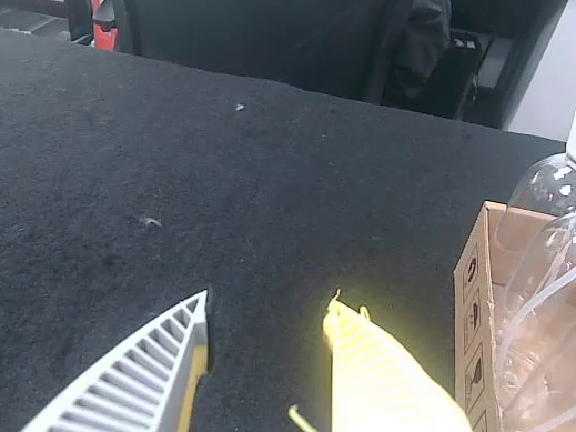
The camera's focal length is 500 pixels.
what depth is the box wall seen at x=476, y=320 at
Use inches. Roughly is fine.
9
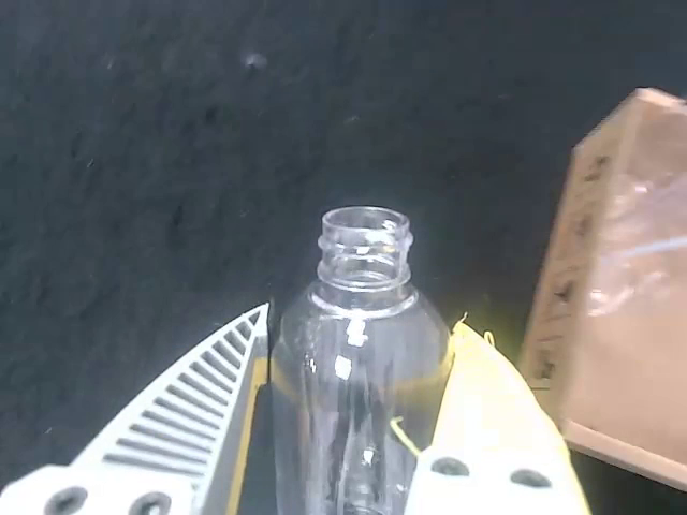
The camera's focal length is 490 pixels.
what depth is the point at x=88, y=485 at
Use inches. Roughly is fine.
3
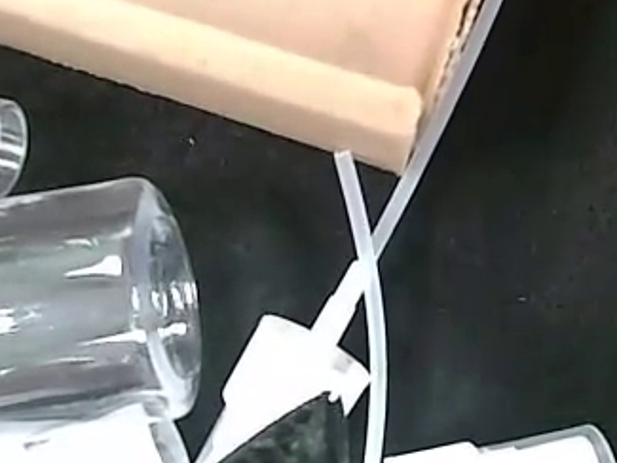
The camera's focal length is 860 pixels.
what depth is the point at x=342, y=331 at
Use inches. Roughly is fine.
6
